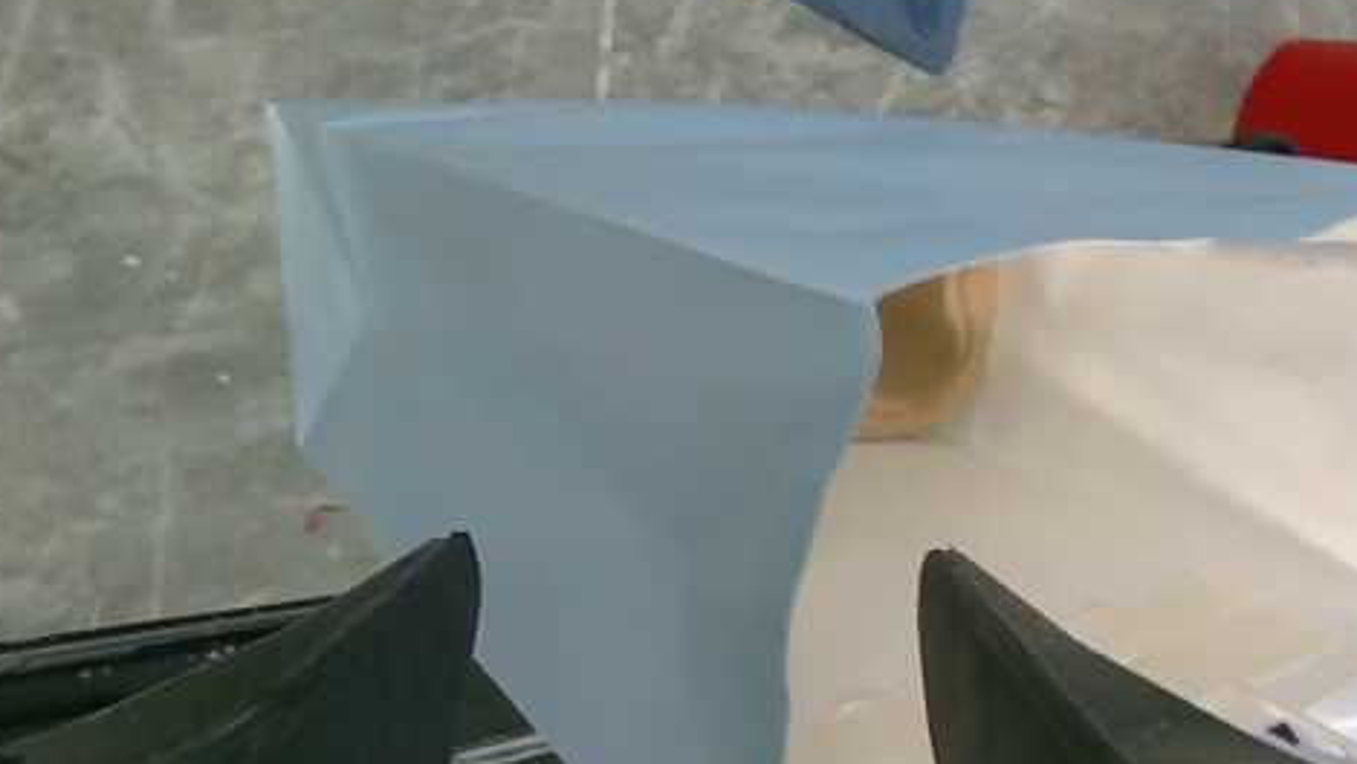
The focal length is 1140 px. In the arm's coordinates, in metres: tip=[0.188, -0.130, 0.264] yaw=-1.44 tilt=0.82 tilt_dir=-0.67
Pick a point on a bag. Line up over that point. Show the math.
Bag: at (585, 322)
Where the gripper would land: (207, 254)
Offset right in the picture ≈ 0.011 m
Offset up in the picture ≈ 0.022 m, after correcting for the viewing angle (in raw pixels, the point is below the landing spot)
Picture right, in the arm's axes = (cos(yaw), sin(yaw)) = (cos(-1.44), sin(-1.44)) = (0.130, -0.991)
Picture up, in the arm's axes = (-sin(yaw), cos(yaw)) = (0.991, 0.130)
Move = offset right · picture right + offset up · picture up = 0.011 · (0.130, -0.991) + 0.022 · (0.991, 0.130) = (0.023, -0.008) m
New position = tip + move = (0.188, -0.130) + (0.023, -0.008) = (0.211, -0.138) m
Distance to move = √(0.023² + (-0.008)²) = 0.024 m
Already lined up (within 0.02 m)? 0.024 ≥ 0.02, so no
